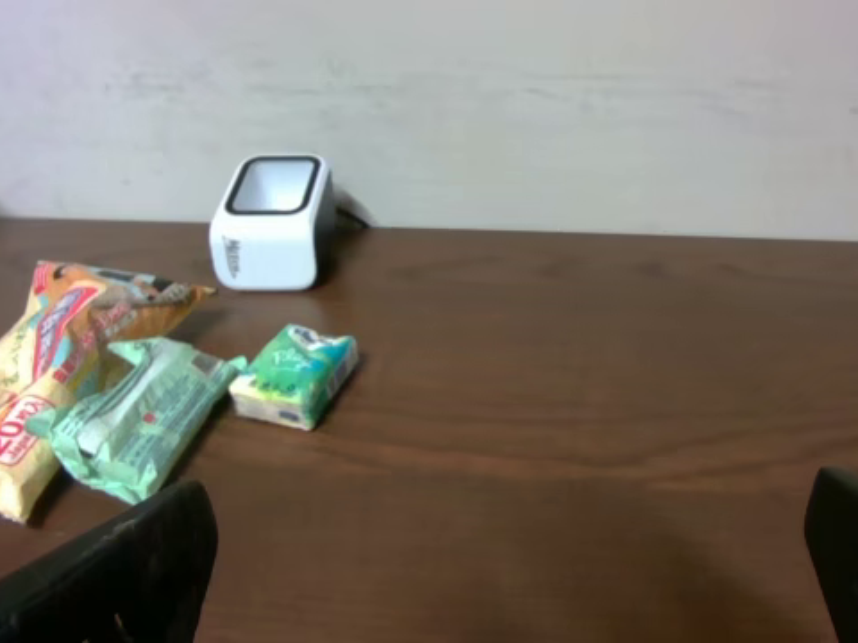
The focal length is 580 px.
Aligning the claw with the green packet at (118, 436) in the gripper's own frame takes 20.0 cm to the left and 10.9 cm down.
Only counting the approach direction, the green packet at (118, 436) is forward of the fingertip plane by 17.4 cm.
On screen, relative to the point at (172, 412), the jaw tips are lower.
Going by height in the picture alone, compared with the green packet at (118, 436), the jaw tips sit lower.
